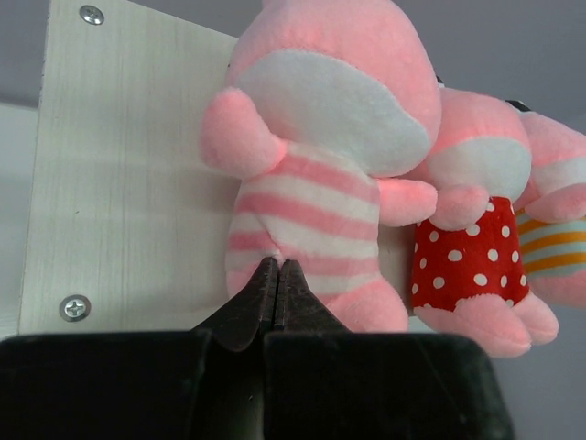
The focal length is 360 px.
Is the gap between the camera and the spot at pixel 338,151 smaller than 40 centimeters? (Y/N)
Y
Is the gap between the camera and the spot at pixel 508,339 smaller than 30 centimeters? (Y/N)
Y
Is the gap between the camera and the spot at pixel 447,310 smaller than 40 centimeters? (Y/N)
Y
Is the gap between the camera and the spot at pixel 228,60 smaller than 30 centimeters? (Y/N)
Y
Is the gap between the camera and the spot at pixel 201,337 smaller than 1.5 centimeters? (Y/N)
N
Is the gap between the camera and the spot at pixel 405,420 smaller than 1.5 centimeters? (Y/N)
N
